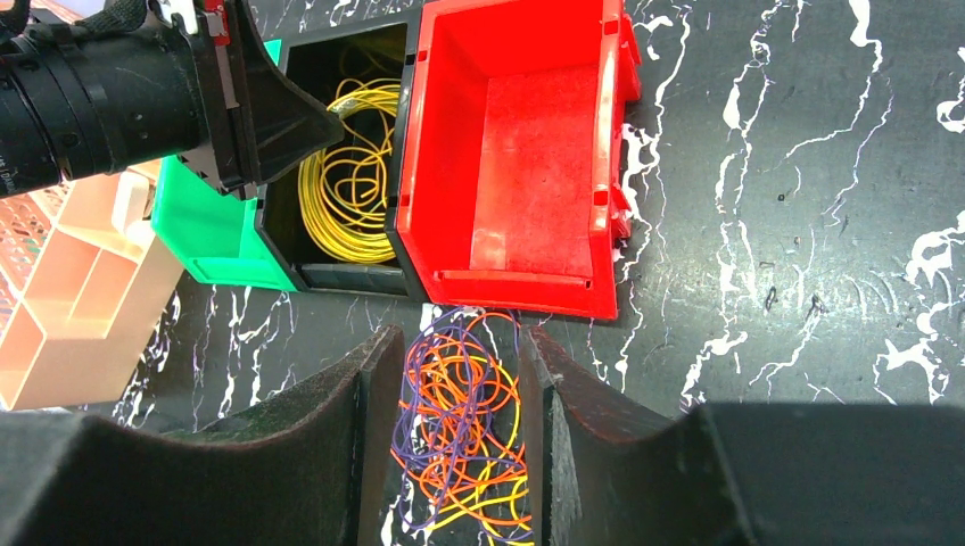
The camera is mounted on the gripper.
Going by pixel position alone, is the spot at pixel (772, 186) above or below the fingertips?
above
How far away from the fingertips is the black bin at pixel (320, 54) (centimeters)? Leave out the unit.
28.9
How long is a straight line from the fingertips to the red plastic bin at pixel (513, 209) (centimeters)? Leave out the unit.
20.2
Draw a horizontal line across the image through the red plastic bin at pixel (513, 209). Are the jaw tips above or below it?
below
